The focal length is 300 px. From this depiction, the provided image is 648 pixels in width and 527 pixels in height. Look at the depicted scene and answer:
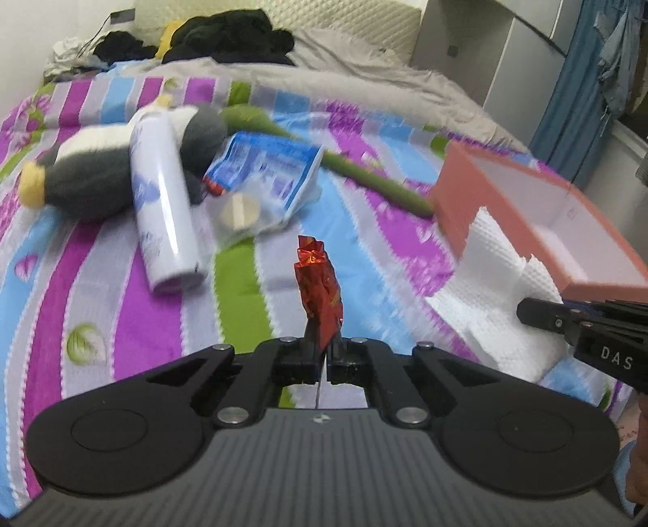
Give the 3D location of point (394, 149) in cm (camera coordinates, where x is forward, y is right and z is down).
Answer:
(61.5, 15.4, -22.8)

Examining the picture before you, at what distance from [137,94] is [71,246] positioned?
424 mm

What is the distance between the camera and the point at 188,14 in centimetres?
122.7

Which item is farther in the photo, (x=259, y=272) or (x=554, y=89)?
(x=554, y=89)

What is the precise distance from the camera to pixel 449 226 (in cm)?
42.2

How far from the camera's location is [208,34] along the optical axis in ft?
2.500

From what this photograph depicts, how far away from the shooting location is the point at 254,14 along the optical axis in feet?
2.624

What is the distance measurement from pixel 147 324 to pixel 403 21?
220.5 centimetres

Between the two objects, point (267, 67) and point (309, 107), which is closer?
point (309, 107)

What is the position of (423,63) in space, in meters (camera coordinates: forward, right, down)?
(1.813, 0.734, -1.400)

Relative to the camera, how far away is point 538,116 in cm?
180.6

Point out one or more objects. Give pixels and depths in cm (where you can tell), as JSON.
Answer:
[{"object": "blue-and-white plastic packet", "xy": [263, 178], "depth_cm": 37.1}, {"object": "grey blanket", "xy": [364, 77]}, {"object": "grey-and-white penguin plush", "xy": [93, 170], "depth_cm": 25.3}, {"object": "long green plush stem", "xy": [364, 170], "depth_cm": 47.7}, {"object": "crumpled red foil wrapper", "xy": [318, 288]}, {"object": "white spray can", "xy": [161, 199], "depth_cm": 26.3}]

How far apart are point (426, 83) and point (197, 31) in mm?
883

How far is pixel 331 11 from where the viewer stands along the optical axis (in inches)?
56.06

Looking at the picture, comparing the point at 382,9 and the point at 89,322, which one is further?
the point at 382,9

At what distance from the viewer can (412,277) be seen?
1.134 feet

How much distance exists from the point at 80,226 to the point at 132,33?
179.1 cm

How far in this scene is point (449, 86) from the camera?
1118 millimetres
